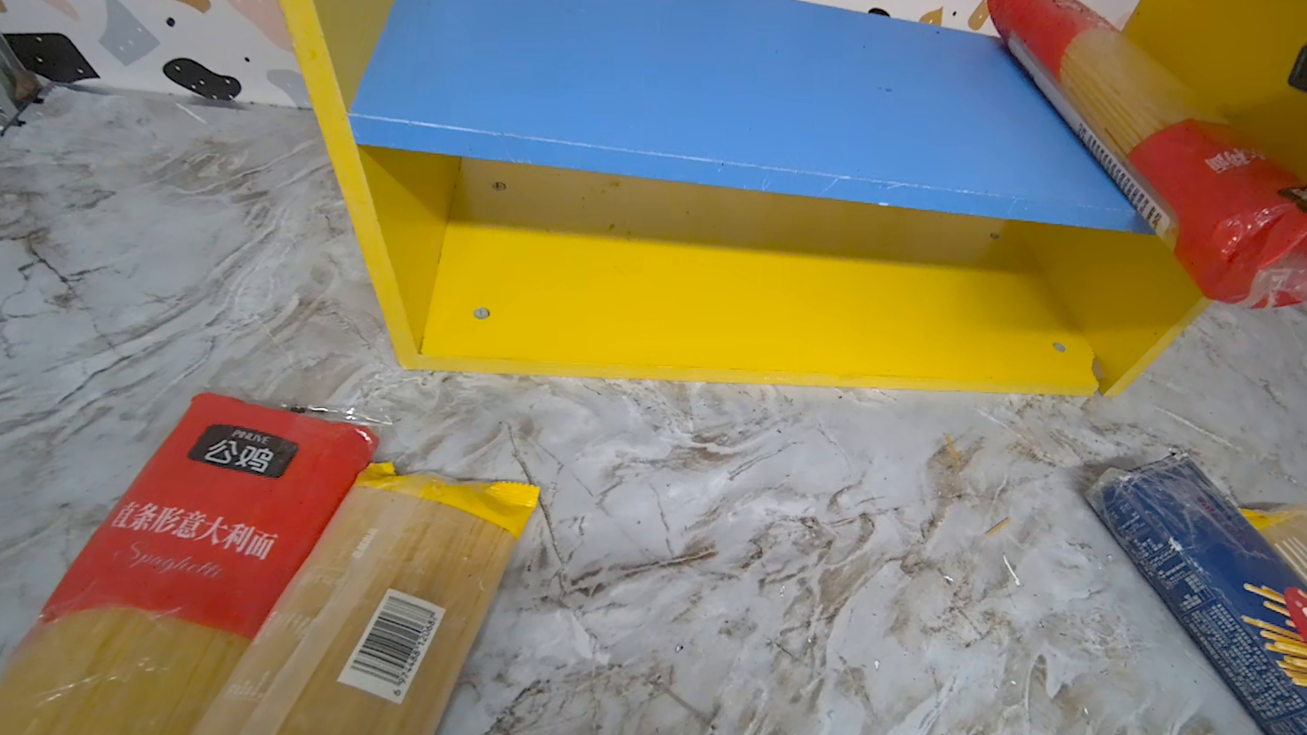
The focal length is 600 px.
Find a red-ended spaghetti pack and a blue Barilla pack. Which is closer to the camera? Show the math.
Red-ended spaghetti pack: pixel (1259, 239), depth ≈ 28.0 cm
Blue Barilla pack: pixel (1158, 502), depth ≈ 36.0 cm
Compare the depths: 28.0 < 36.0
Closer to the camera: red-ended spaghetti pack
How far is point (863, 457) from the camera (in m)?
0.39
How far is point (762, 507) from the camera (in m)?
0.35
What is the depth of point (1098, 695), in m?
0.32
